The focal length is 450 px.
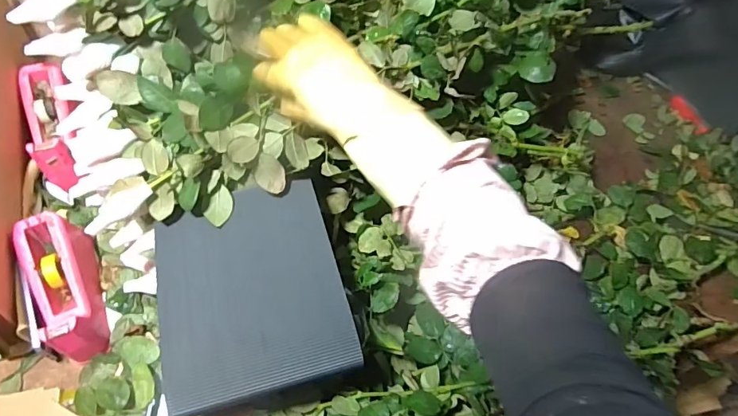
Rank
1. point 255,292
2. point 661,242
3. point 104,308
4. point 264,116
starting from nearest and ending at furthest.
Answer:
point 255,292
point 264,116
point 104,308
point 661,242

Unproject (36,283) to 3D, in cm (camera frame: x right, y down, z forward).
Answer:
(-46.2, 10.5, 59.5)

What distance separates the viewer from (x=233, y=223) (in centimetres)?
57.4

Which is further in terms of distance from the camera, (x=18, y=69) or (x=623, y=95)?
(x=623, y=95)

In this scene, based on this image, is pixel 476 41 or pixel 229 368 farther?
pixel 476 41

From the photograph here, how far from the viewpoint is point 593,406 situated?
0.258m

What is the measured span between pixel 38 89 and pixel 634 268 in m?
1.058

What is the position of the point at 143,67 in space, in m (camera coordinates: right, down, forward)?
(-0.303, -0.188, 0.579)

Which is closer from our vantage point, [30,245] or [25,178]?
[30,245]

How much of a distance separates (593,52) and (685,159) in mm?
284

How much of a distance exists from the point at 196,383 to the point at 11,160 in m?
0.491

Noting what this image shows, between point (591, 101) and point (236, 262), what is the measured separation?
0.810m

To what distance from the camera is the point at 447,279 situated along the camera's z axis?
0.375m

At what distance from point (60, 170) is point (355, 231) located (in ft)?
1.598

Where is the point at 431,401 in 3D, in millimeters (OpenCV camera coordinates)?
(73, 232, 552)

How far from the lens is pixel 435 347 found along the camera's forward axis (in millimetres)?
637

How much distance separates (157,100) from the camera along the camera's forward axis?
547mm

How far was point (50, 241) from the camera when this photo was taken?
61.6 centimetres

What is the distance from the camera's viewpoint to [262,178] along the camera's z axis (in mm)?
570

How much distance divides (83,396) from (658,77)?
1.203 metres

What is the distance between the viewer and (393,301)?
58.9 cm

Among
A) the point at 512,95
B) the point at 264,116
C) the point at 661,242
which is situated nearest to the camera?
the point at 264,116

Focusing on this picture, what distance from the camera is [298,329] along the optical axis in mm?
498
